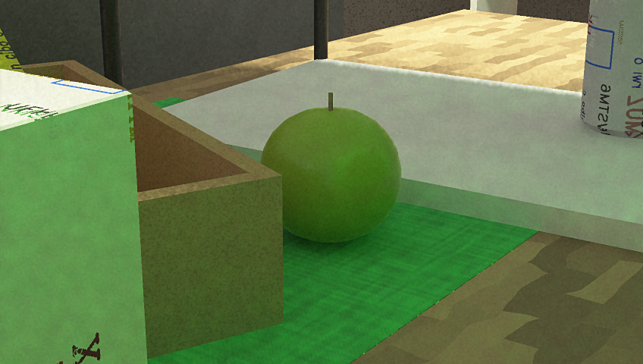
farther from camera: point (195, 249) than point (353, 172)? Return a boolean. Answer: False
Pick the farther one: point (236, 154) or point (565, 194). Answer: Point (565, 194).
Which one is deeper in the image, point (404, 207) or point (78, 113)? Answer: Point (404, 207).
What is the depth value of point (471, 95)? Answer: Roughly 85.8 cm.
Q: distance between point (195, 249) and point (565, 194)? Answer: Roughly 26.5 cm.
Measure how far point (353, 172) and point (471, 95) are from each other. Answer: Roughly 33.9 cm.
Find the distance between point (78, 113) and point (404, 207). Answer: Roughly 39.7 cm.
